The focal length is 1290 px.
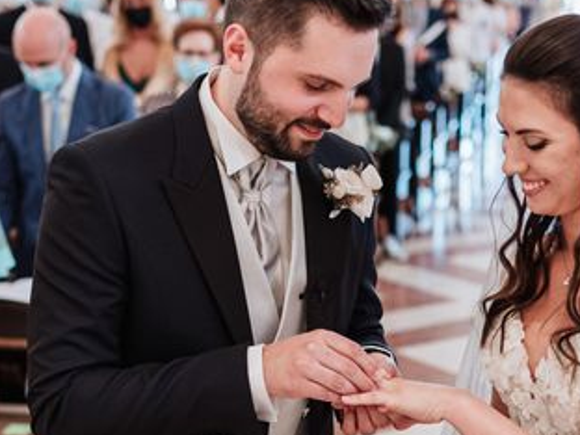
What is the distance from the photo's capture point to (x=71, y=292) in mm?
1780

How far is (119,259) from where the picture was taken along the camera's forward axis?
5.90ft

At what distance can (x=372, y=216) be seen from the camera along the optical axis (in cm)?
204

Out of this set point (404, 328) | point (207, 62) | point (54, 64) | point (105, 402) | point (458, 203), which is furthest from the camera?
point (458, 203)

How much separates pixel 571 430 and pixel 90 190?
839mm

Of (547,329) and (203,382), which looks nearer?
(203,382)

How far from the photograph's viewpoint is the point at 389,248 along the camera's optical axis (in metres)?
9.24

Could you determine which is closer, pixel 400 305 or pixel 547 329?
pixel 547 329

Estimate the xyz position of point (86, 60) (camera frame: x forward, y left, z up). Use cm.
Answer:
(743, 114, 88)

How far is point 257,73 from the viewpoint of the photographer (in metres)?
1.80

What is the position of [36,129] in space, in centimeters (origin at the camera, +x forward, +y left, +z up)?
(499, 96, 33)

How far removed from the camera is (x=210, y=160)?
1879 mm

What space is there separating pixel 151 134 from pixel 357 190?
316 mm

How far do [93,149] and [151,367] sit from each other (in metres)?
0.32

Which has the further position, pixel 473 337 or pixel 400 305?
pixel 400 305

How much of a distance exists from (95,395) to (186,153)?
1.24 feet

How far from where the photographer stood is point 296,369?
5.53 feet

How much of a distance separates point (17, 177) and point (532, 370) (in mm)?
3355

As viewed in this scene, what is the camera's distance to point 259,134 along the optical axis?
1.83m

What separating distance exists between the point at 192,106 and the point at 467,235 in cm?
840

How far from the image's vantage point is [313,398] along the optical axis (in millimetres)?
1840

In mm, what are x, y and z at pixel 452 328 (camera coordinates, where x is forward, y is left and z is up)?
(7140, -907, -616)

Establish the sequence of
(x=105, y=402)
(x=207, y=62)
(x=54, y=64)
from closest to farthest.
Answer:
1. (x=105, y=402)
2. (x=54, y=64)
3. (x=207, y=62)
